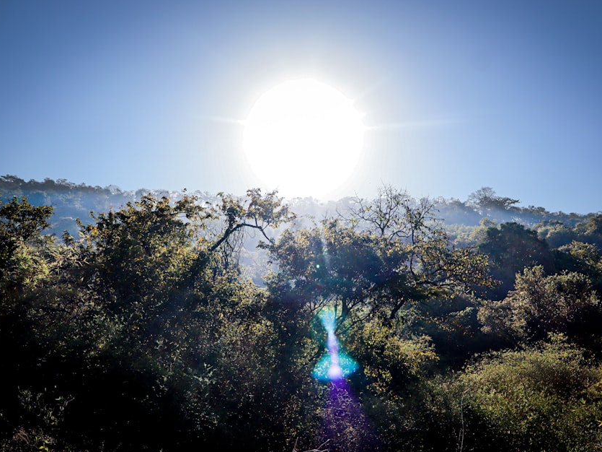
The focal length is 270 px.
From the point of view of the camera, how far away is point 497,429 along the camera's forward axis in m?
7.08

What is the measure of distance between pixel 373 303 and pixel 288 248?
3878mm

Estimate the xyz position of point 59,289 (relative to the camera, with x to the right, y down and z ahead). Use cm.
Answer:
(-710, 190, 846)

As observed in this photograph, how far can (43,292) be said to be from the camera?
8.25m

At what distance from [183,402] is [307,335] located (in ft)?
13.2

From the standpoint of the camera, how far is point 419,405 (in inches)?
344

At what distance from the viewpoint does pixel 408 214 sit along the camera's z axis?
34.8 feet

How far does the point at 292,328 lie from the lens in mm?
9432

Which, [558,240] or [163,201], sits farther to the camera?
[558,240]

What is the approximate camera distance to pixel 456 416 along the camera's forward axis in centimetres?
775

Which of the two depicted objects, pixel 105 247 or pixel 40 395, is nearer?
pixel 40 395

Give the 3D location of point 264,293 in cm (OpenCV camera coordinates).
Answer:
(-133, 256, 1037)

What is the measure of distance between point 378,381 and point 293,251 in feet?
20.6

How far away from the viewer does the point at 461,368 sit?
569 inches

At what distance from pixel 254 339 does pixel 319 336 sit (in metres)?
2.33

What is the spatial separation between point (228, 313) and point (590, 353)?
53.9ft

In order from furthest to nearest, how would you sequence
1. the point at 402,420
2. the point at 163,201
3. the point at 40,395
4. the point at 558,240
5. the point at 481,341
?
the point at 558,240 > the point at 481,341 > the point at 163,201 > the point at 402,420 > the point at 40,395

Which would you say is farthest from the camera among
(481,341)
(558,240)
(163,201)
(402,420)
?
(558,240)

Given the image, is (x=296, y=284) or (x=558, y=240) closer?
(x=296, y=284)

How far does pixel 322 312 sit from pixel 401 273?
3.51 metres

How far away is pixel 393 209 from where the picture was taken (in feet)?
39.1

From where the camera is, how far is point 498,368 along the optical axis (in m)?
11.2

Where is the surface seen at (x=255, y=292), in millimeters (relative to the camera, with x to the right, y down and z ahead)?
(-1716, 2590, 10619)
